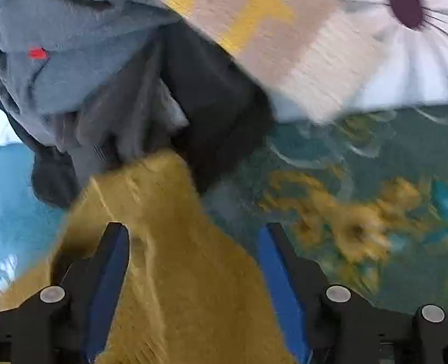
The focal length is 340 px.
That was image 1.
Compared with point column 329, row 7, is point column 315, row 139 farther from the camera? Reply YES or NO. YES.
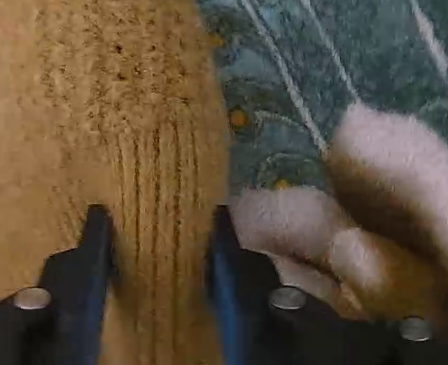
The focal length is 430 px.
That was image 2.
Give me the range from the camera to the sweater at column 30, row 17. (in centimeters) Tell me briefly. It's 12.8 centimetres away.
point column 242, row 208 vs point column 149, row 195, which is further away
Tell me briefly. Point column 242, row 208 sits farther back.
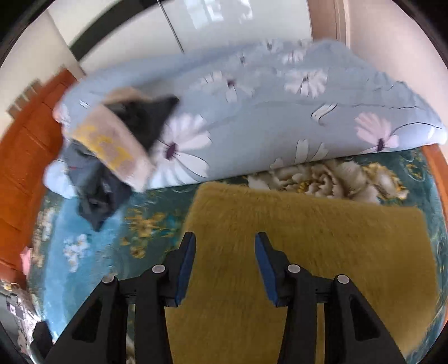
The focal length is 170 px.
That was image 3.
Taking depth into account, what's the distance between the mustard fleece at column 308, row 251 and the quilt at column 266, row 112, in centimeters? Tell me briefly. Looks like 30.9 centimetres.
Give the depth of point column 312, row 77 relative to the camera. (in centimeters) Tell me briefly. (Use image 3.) I'd say 38.8 centimetres.
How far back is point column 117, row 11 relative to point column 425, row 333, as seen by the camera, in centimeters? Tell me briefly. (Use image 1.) Depth difference is 12.7 centimetres.
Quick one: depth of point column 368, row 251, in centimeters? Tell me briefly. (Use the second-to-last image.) Approximately 12.4 centimetres.
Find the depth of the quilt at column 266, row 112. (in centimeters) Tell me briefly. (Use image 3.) Its depth is about 33.6 centimetres.
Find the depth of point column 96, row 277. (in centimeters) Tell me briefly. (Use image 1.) Roughly 8.5 centimetres from the viewpoint.
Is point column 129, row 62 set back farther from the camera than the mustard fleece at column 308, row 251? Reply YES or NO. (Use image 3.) YES.
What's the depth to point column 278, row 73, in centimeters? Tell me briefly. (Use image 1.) Depth: 21.6 centimetres.
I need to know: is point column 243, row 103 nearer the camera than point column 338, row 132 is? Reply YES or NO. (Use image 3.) NO.
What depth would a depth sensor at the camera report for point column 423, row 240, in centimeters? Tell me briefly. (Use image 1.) Roughly 20.5 centimetres from the viewpoint.
